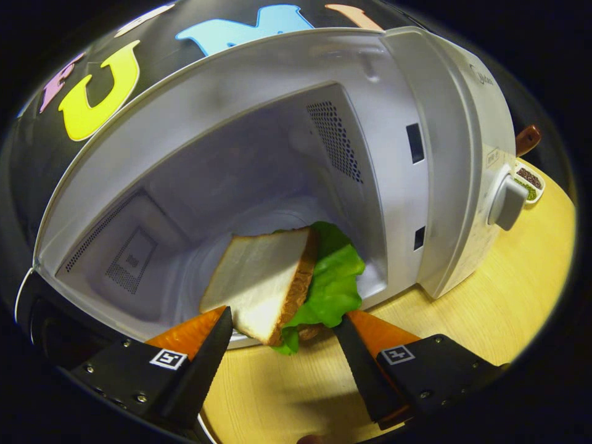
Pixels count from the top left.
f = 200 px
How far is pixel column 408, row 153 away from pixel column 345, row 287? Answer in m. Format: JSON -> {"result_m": 0.100}
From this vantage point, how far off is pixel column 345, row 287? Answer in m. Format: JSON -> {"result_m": 0.123}
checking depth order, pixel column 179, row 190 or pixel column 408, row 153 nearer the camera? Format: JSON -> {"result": "pixel column 408, row 153"}
